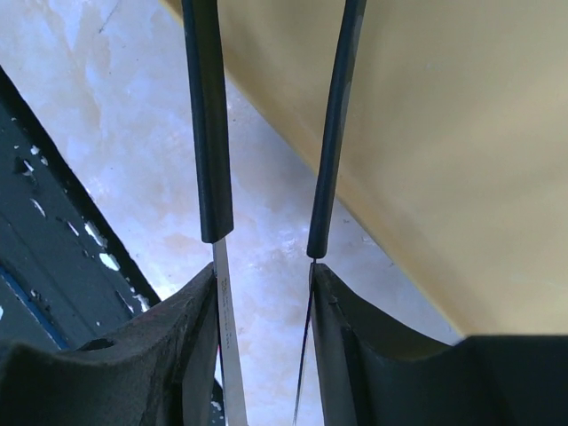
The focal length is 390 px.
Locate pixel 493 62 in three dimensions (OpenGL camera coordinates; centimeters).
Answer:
(7.6, 5.4, -13.8)

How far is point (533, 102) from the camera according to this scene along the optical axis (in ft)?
0.464

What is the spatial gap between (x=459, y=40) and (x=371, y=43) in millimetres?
31

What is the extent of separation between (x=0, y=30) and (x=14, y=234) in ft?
0.322

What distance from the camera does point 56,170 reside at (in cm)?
18.5

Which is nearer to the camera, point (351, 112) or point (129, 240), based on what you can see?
point (351, 112)

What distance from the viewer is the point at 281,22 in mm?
141

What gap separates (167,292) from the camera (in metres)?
0.203

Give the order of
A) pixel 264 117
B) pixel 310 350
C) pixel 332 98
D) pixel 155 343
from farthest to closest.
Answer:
pixel 310 350 → pixel 264 117 → pixel 332 98 → pixel 155 343

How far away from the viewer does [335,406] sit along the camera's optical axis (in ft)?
0.284

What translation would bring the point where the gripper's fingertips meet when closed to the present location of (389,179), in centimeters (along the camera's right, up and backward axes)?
(4.9, 3.5, -1.0)

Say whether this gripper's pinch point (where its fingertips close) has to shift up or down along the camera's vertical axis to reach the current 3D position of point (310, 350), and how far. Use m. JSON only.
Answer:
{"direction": "down", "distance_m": 0.053}

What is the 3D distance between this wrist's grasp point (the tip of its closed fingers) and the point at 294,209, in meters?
0.038

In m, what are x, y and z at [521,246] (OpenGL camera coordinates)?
(0.100, -0.014, -0.162)

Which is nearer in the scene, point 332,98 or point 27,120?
point 332,98

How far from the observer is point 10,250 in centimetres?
20.0

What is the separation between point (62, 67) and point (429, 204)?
16.9 cm

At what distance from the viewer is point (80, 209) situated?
7.51 inches

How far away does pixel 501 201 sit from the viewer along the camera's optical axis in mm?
156

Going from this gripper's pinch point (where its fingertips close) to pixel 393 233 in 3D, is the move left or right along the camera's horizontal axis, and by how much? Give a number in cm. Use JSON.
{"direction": "right", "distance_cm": 5.3}

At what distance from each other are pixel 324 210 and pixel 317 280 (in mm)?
30

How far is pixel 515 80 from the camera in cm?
13.9

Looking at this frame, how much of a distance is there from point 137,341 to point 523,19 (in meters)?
0.155

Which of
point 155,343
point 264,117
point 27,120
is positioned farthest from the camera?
point 27,120

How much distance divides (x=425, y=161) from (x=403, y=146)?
1.1 centimetres

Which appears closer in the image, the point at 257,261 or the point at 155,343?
the point at 155,343

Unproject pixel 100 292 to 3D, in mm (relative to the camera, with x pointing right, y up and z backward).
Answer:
(-99, -43, -205)
